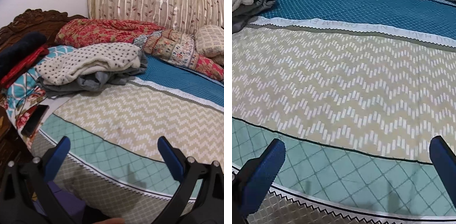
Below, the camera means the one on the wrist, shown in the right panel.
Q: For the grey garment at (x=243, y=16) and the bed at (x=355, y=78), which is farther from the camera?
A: grey garment
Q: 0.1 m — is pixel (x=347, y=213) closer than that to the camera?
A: No
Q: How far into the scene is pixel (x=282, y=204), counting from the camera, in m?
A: 0.213
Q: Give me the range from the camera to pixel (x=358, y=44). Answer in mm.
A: 384
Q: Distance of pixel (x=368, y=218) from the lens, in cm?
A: 20.1
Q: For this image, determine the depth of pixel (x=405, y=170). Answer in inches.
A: 9.2
